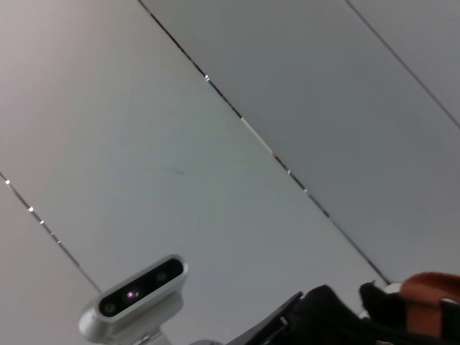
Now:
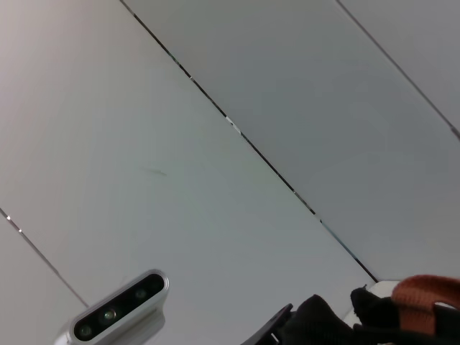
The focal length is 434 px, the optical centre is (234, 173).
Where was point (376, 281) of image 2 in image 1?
[388, 283]
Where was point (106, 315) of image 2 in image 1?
[129, 294]
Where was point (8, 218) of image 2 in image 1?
[31, 209]
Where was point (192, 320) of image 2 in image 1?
[205, 315]
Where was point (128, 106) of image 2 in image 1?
[147, 106]
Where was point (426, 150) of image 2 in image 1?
[438, 151]
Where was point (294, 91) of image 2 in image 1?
[309, 93]
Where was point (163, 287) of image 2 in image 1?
[182, 272]
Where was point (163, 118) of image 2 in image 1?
[181, 118]
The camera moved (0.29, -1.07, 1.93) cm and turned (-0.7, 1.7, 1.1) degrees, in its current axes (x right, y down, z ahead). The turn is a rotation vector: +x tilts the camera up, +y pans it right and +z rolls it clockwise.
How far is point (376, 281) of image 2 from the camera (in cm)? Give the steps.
In image 1: (388, 283)
Lens distortion: small
Corrected for the turn = (388, 283) rotated by (0.7, -1.7, -1.1) degrees = (375, 273)
Shift in y = 273 − 281 = -8 px, too small to triangulate
Estimated depth ≈ 85.5 cm
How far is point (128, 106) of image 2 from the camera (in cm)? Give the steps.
In image 1: (147, 106)
Lens distortion: small
Corrected for the turn = (147, 106) rotated by (0.7, -1.7, -1.1) degrees = (132, 102)
Shift in x = 132 − 128 = 4 px, too small to triangulate
Estimated depth ≈ 81.8 cm
